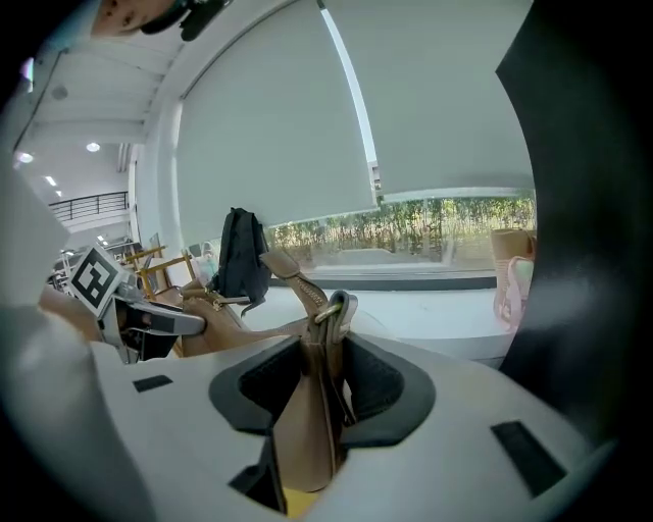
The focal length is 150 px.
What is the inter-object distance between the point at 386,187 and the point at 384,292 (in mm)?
435

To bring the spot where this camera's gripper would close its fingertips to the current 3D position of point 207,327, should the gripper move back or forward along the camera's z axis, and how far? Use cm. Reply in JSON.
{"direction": "forward", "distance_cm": 4.8}

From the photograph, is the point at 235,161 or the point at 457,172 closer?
the point at 457,172

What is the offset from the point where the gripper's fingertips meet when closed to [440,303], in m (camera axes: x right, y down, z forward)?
(0.424, 0.120, 0.371)

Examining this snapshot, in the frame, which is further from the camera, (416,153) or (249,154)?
(249,154)

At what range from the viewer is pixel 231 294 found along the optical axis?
0.701 metres

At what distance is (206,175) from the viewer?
2.761ft

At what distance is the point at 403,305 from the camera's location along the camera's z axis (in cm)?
52.7

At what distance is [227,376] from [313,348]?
5.5 cm

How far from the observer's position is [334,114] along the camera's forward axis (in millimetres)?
488

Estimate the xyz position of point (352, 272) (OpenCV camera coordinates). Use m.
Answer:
(0.134, 0.087, 0.801)

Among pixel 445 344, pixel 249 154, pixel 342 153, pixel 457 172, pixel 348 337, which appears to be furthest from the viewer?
pixel 249 154

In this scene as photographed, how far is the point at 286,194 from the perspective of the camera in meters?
0.665

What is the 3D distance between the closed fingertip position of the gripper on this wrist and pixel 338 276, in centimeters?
67.2

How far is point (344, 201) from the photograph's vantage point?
59.1 cm

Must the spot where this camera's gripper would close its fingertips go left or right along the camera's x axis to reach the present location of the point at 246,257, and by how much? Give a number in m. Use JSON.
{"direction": "left", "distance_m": 0.382}

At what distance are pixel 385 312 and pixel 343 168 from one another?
565 mm

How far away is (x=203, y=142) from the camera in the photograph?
0.793 m

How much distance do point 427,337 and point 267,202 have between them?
2.732ft

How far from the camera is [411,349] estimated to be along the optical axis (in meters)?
0.066

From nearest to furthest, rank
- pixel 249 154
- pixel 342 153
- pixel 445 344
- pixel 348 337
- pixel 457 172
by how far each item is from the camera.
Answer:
pixel 348 337 → pixel 445 344 → pixel 457 172 → pixel 342 153 → pixel 249 154

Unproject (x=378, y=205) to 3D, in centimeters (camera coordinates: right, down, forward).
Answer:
(19.4, -19.5, 55.3)

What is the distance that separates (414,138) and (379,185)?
20.9 cm

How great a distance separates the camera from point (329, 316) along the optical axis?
96 millimetres

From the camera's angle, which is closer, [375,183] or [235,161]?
[375,183]

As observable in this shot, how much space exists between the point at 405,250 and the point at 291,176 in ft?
2.227

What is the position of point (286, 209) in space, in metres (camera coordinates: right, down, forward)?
(-0.191, -0.220, 0.687)
